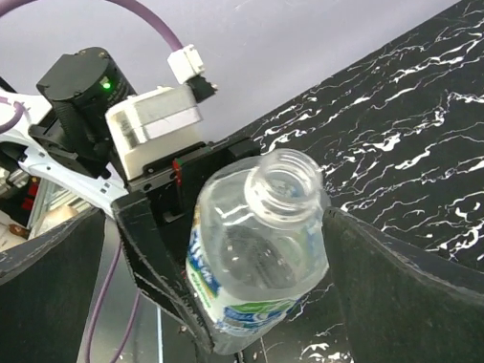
What is the depth value of the bottle seen at [257, 257]?
[1] 45.3 centimetres [2] 16.0 centimetres [3] 9.5 centimetres [4] 26.9 centimetres
Answer: 2
Measure the sideways offset of the bottle seen at [257, 257] from the jaws. (Unit: centimetres)
Answer: Right 1.8 centimetres.
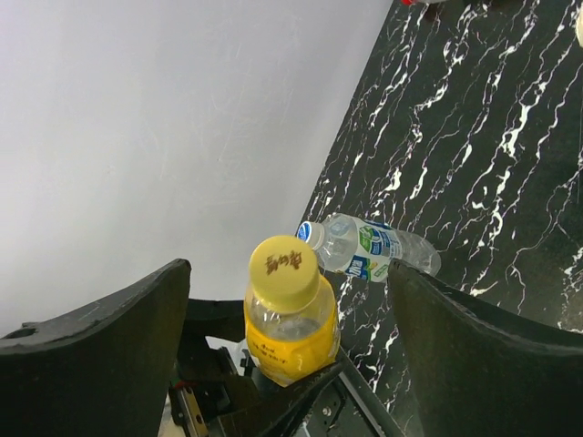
What is the depth value of the yellow cap?
[1] 10.3 centimetres [2] 15.1 centimetres
Answer: 2
Measure the sideways offset of the yellow cap from the jaws. (Unit: centimetres)
Answer: Left 0.3 centimetres.
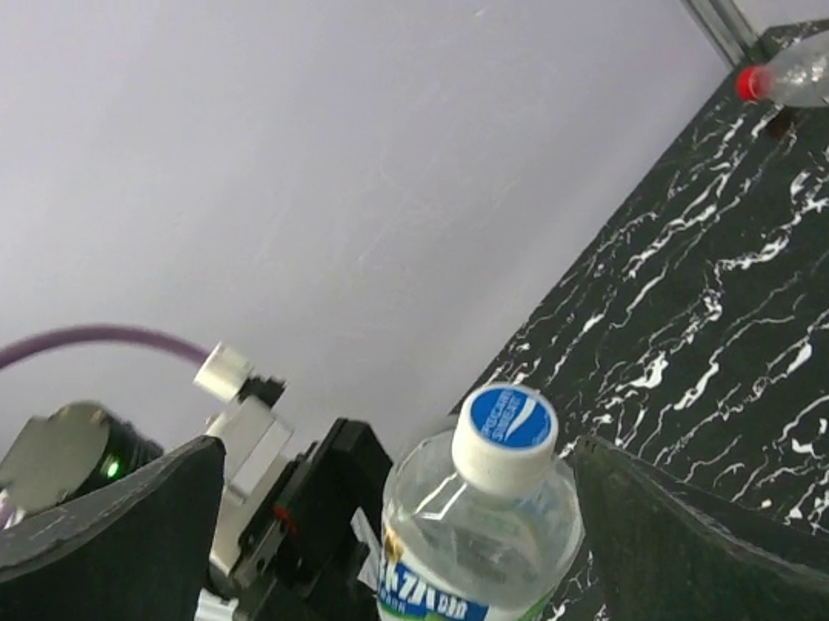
What is the depth value of the blue-white label seen at [511, 418]?
[1] 17.9 centimetres [2] 40.8 centimetres [3] 27.0 centimetres [4] 11.9 centimetres
Answer: 1
Measure the sideways offset of the bottle seen at [483, 531] from the jaws.
[1] left 2.5 centimetres [2] right 2.5 centimetres
Answer: 2
